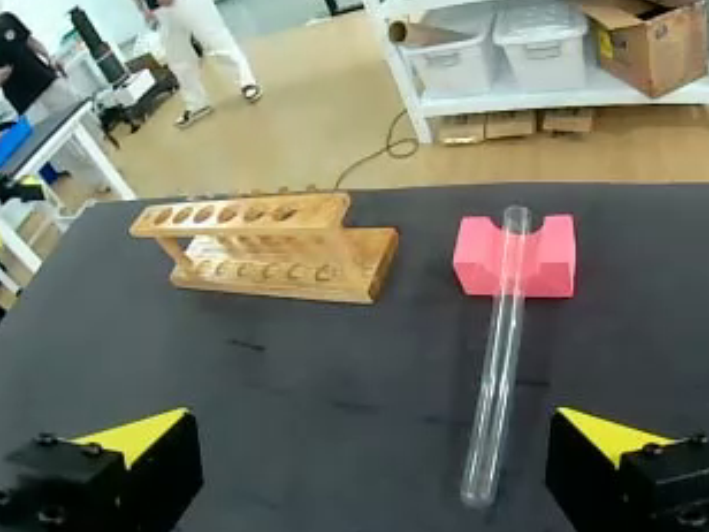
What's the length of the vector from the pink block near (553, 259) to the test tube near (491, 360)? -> The Euclidean distance from the pink block near (553, 259) to the test tube near (491, 360) measures 0.075 m.
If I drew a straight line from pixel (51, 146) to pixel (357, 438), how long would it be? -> The distance separating pixel (51, 146) and pixel (357, 438) is roughly 1.731 m.
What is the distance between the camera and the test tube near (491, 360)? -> The test tube near (491, 360) sits 0.281 m from the camera.
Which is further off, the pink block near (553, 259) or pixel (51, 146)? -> Between the pink block near (553, 259) and pixel (51, 146), the object deeper in the scene is pixel (51, 146).
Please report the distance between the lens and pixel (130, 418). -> The camera sees pixel (130, 418) at a depth of 0.396 m.
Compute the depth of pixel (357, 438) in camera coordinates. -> The depth of pixel (357, 438) is 0.305 m.
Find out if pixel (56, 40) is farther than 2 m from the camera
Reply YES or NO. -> YES
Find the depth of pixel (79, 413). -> Pixel (79, 413) lies at roughly 0.425 m from the camera.
